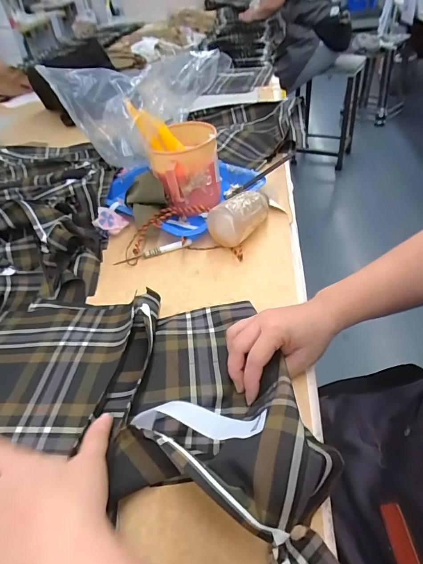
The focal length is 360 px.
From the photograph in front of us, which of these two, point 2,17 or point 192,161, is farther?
point 2,17

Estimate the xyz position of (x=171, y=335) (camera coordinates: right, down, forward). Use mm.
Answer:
(-49, 66, 436)

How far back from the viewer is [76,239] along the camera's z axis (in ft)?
1.878

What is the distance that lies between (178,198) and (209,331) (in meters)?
0.244

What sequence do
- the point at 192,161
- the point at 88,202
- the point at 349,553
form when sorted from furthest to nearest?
the point at 88,202
the point at 192,161
the point at 349,553

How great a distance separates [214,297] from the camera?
480 millimetres

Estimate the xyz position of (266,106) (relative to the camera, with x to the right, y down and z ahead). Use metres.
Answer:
(0.135, -0.429, 0.873)

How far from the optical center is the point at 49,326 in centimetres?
46.5

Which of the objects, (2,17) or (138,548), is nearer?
(138,548)

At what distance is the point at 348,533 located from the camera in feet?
1.179

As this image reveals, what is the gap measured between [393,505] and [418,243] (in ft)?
0.850

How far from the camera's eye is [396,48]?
7.406ft

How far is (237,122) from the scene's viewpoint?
88.4 centimetres

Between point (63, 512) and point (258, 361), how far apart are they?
0.201 meters

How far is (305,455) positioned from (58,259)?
44.3cm

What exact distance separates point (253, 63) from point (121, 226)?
99.8 cm

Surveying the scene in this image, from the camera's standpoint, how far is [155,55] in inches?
62.16

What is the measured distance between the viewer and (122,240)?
23.92 inches

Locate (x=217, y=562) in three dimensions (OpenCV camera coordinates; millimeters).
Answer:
(5, 218, 278)

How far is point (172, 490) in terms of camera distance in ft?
1.045

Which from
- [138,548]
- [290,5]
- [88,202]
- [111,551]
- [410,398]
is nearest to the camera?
[111,551]

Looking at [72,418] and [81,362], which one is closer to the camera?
[72,418]

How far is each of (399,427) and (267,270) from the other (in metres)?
0.248
